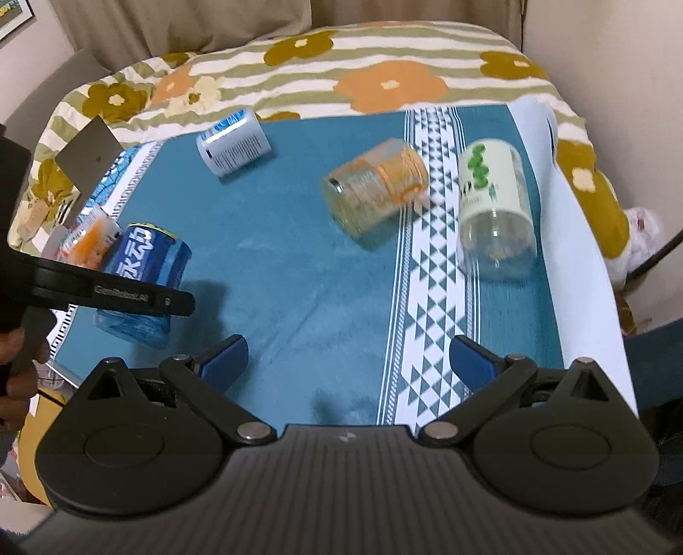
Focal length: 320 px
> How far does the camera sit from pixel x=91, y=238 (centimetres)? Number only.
30
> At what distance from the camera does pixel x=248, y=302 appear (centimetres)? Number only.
25
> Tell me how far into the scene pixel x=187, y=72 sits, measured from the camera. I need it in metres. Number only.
1.03
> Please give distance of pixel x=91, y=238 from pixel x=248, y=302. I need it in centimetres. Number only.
25
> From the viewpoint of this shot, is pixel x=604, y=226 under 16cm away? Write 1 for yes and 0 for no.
0
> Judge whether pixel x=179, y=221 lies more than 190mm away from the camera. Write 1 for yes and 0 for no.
1
